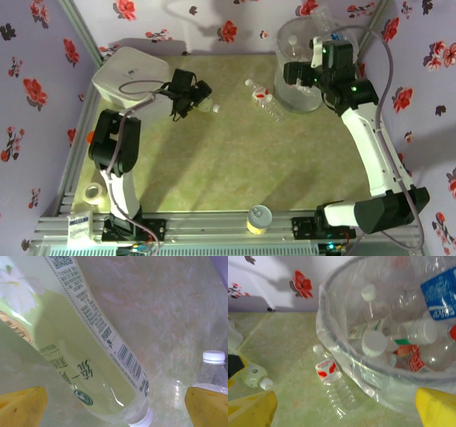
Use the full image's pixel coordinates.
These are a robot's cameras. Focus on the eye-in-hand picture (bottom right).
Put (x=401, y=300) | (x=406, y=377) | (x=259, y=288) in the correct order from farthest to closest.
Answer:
1. (x=259, y=288)
2. (x=401, y=300)
3. (x=406, y=377)

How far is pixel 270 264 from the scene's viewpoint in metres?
0.448

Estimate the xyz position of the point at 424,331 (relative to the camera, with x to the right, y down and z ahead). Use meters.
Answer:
(0.120, -0.015, 0.203)

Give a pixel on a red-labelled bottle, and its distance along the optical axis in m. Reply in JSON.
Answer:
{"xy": [331, 379], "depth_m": 0.381}

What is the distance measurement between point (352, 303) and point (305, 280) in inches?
10.60

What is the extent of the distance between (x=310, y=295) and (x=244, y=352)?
1.088ft

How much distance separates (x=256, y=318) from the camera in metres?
0.602

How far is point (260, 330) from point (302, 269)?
30.3cm

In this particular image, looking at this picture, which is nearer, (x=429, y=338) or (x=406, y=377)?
(x=406, y=377)

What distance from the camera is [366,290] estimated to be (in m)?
0.293

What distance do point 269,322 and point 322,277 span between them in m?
0.298

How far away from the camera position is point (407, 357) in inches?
13.34

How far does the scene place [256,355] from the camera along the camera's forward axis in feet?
1.656

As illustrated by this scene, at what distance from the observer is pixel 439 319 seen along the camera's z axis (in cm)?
23.1

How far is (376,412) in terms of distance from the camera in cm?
37.2

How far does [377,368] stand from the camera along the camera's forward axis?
0.149 meters

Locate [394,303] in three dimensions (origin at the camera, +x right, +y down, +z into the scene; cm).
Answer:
(11.2, -8.4, 30.1)

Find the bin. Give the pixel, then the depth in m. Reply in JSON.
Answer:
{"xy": [384, 375], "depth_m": 0.146}

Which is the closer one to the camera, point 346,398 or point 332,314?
point 332,314
